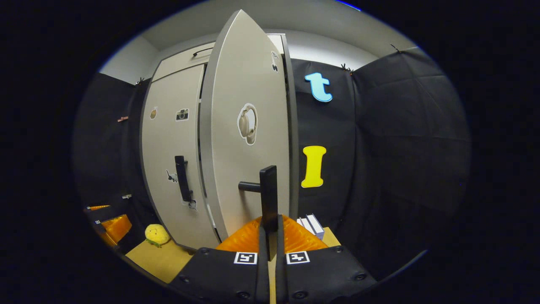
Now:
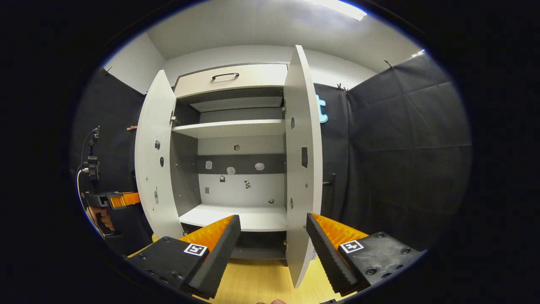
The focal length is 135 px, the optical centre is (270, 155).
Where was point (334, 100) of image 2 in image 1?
[338, 79]
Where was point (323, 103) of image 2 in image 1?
[326, 82]
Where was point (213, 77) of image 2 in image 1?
[194, 53]
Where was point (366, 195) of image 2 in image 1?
[374, 185]
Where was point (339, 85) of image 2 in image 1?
[343, 65]
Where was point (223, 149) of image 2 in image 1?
hidden
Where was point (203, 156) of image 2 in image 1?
hidden
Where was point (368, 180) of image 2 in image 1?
[377, 168]
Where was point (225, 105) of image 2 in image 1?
hidden
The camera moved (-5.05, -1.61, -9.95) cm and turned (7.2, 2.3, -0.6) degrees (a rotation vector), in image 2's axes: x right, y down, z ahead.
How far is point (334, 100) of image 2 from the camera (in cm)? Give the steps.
Match in image 1: (338, 79)
Lens distortion: too large to triangulate
Depth by eye ~ 105.0 cm
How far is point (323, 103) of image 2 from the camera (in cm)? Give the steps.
Match in image 1: (326, 82)
Lens distortion: too large to triangulate
Depth by eye ~ 101.5 cm
